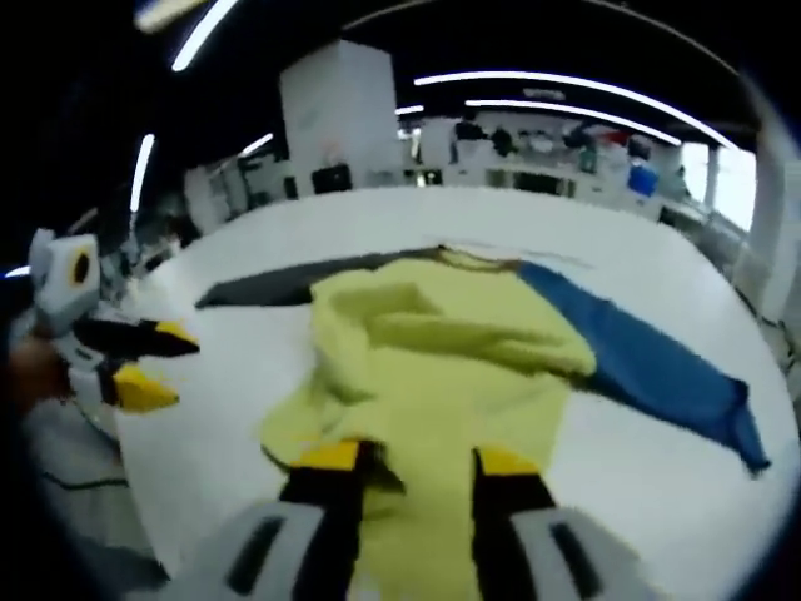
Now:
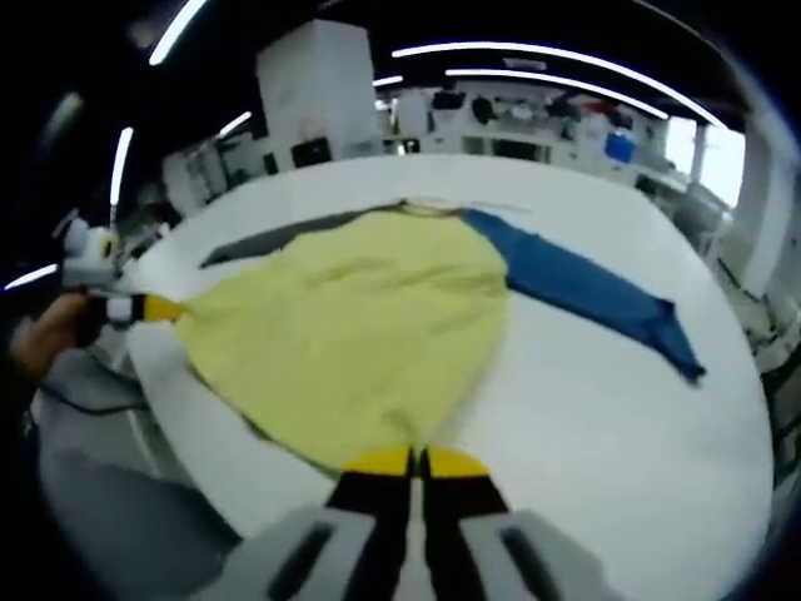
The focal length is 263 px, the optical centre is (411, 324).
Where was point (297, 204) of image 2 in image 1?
[311, 236]
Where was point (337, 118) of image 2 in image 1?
[358, 145]
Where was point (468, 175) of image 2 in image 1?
[506, 213]
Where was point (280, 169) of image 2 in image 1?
[300, 194]
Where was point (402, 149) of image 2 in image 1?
[421, 180]
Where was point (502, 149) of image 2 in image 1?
[524, 182]
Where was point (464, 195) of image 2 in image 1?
[503, 239]
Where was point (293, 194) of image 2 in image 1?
[308, 224]
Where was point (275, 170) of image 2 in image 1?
[295, 195]
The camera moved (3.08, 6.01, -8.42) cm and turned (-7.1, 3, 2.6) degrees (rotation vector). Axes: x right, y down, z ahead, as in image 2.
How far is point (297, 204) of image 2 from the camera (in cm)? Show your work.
In image 1: (311, 236)
Lens distortion: too large to triangulate
Depth by eye ≈ 61.3 cm
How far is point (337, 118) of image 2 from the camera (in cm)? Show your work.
In image 1: (358, 145)
Lens distortion: too large to triangulate
Depth by eye ≈ 213.6 cm
